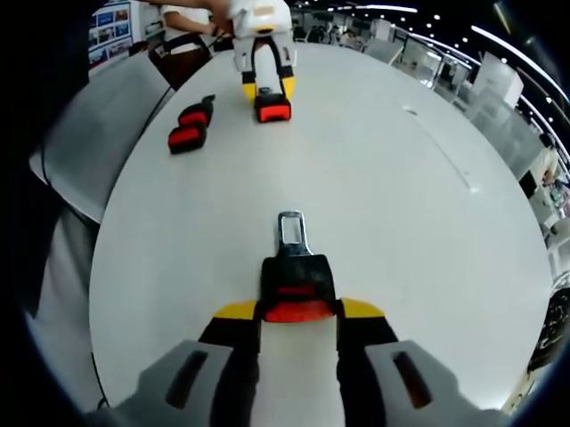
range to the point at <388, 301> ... 5.4 inches
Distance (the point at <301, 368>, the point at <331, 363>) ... 0.9 inches
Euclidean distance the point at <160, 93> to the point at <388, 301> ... 24.3 inches
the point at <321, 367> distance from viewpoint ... 4.3 inches
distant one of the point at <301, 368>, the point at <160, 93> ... The point at <160, 93>
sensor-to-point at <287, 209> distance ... 7.0 inches
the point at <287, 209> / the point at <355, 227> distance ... 2.6 inches
